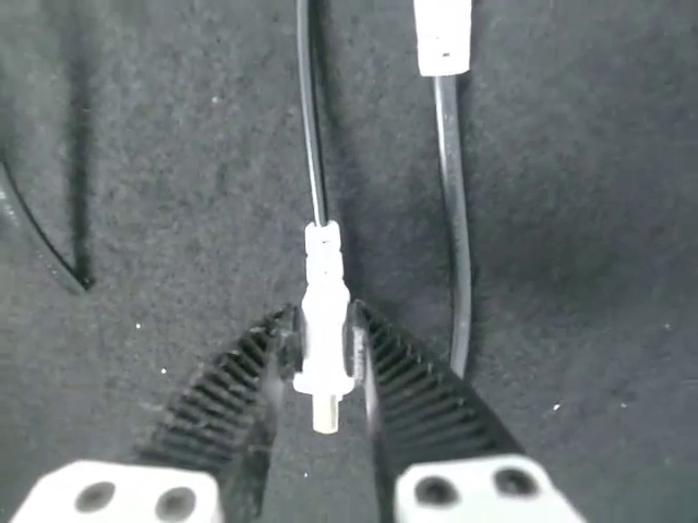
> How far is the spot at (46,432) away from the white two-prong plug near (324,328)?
around 4.3 inches
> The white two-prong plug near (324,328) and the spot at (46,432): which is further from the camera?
the spot at (46,432)
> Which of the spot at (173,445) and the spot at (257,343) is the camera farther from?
the spot at (257,343)
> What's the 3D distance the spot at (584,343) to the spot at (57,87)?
around 5.8 inches
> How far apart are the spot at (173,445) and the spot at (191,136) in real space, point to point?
around 2.7 inches
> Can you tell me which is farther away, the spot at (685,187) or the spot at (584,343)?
the spot at (584,343)
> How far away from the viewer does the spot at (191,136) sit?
around 4.6 inches
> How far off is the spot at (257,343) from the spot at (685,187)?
around 4.2 inches
